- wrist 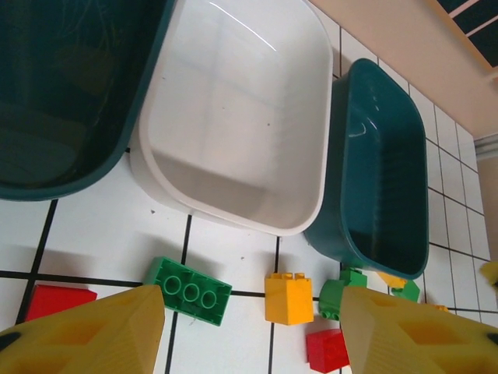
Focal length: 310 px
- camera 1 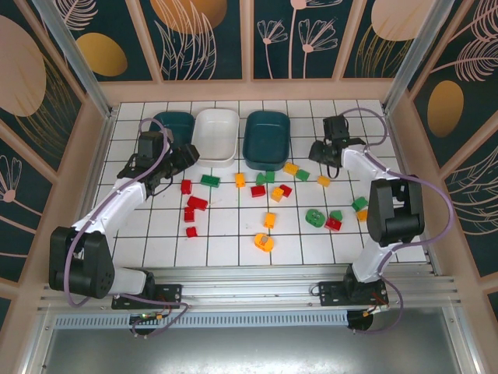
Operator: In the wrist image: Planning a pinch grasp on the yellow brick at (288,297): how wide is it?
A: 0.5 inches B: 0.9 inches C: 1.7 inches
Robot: C
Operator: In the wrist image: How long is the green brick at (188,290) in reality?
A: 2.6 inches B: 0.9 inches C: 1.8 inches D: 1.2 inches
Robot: A
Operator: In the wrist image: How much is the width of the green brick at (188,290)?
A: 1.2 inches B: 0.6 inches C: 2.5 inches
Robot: A
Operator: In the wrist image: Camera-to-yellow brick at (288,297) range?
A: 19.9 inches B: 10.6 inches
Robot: B
